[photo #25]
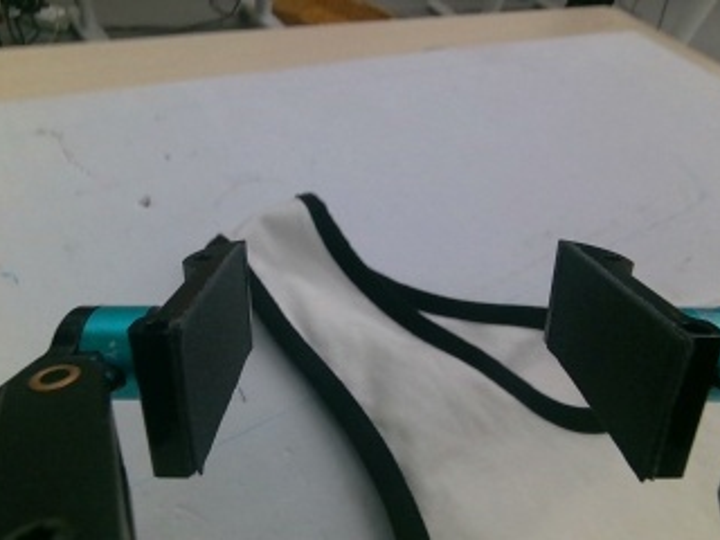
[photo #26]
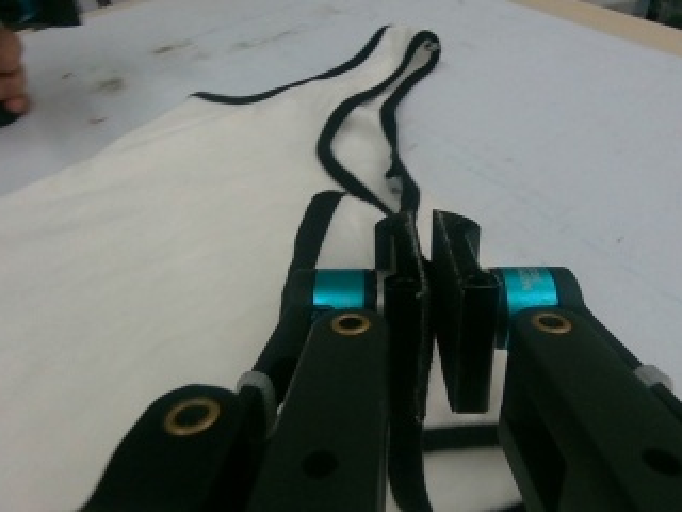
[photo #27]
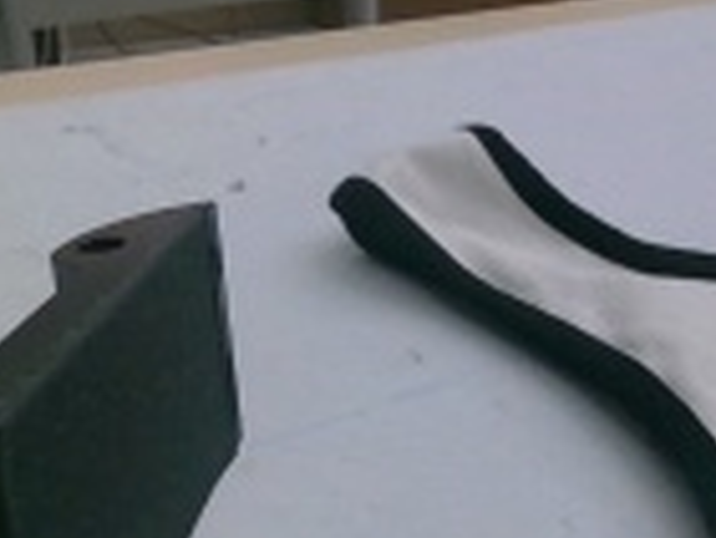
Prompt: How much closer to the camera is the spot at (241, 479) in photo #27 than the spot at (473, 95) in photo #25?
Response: 12.3 cm

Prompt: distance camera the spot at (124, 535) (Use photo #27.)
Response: ~8.6 cm

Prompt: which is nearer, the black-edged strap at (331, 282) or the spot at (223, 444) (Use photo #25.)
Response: the spot at (223, 444)

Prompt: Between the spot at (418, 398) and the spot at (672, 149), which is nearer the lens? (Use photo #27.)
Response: the spot at (418, 398)

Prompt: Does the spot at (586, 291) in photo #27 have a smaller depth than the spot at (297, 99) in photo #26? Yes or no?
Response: yes

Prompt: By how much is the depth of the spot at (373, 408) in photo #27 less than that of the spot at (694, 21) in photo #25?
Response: 158.0 cm

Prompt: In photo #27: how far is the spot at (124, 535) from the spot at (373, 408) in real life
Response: ~14.3 cm

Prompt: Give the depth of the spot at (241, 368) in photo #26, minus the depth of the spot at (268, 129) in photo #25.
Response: -7.7 cm

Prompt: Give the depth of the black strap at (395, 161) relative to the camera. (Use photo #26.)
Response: ~26.7 cm

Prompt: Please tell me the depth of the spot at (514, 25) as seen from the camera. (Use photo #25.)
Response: ~43.2 cm

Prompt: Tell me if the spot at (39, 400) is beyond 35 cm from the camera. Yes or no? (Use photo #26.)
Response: no

